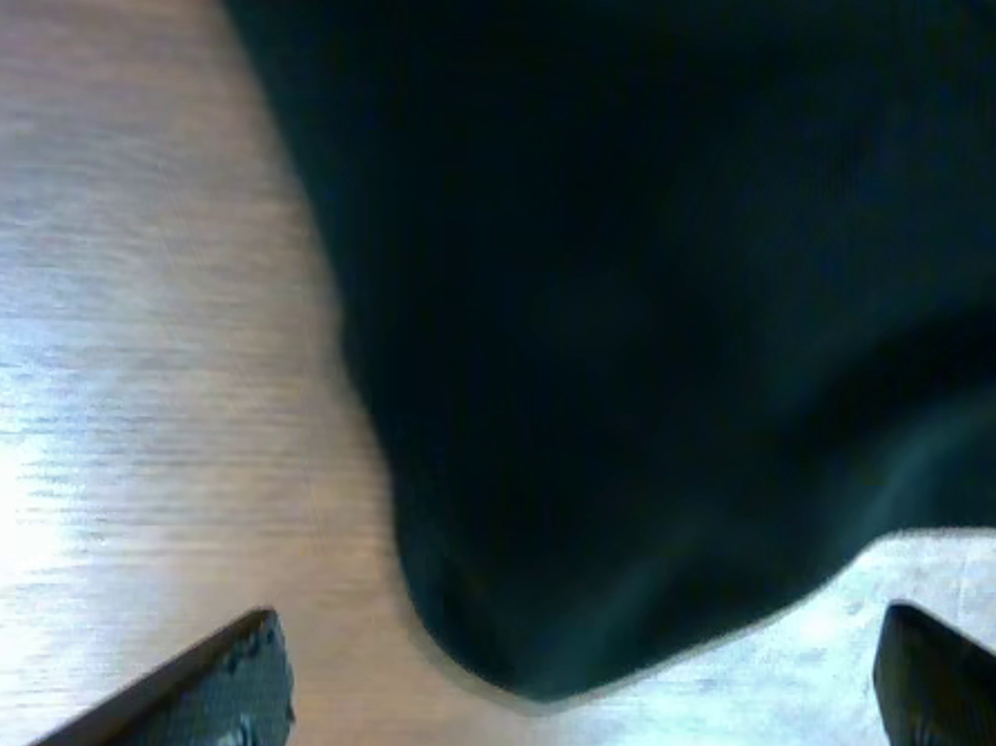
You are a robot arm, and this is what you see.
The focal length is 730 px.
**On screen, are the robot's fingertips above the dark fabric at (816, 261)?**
No

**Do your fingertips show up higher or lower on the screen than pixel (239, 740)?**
Higher

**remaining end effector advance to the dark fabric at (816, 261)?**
3.2 cm

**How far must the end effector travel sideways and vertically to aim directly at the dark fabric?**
Right: 3.4 cm / up: 4.3 cm

